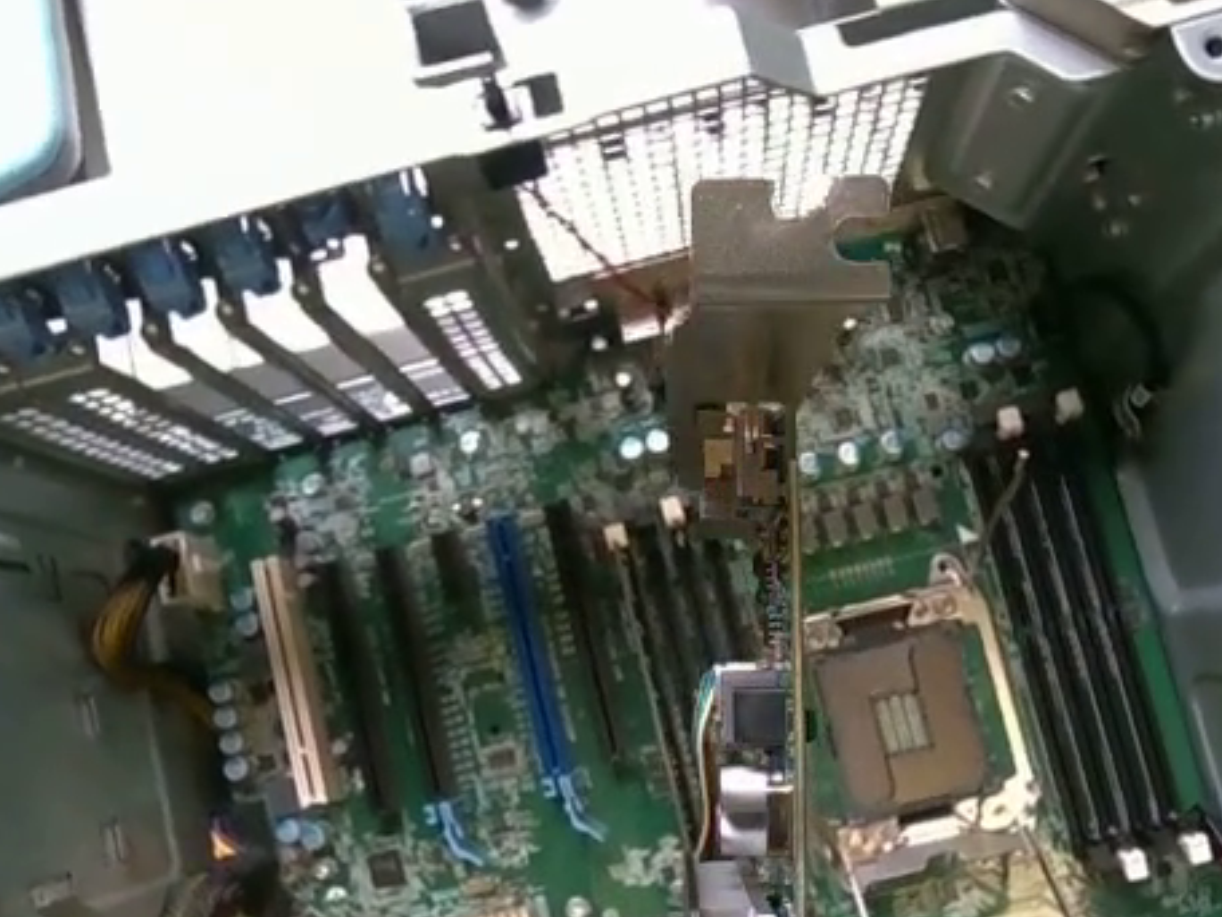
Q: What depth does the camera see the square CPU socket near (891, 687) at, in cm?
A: Depth: 35.4 cm.
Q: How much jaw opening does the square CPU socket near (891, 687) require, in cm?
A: The square CPU socket near (891, 687): about 4.8 cm.
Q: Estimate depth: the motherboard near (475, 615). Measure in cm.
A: The motherboard near (475, 615) sits about 36.9 cm away.
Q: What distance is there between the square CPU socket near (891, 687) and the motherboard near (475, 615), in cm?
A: Straight line: 14.5 cm.
